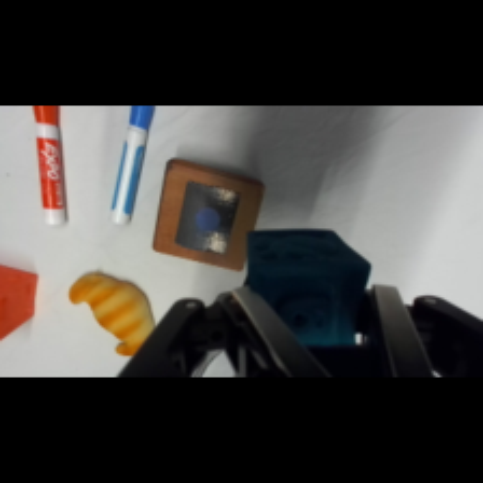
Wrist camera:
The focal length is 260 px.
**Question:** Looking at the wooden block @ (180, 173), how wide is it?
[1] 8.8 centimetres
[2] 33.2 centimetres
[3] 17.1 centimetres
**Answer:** [1]

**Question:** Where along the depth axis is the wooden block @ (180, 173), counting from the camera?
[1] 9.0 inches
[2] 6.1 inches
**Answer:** [1]

